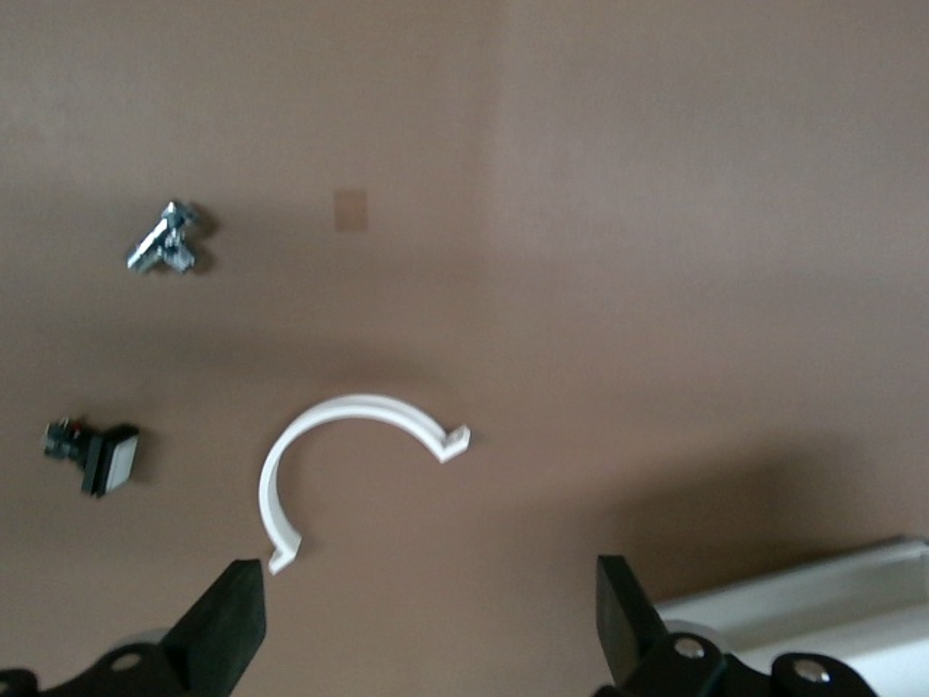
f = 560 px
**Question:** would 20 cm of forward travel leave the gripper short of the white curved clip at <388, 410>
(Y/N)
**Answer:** Y

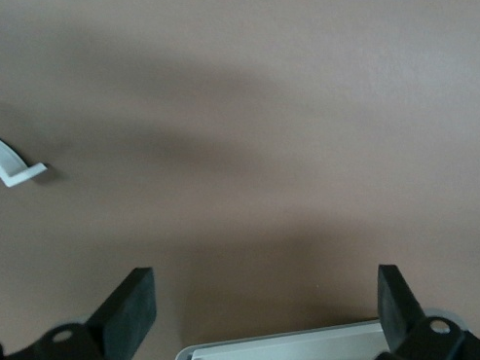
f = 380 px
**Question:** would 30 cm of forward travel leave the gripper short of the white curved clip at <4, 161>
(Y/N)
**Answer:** N

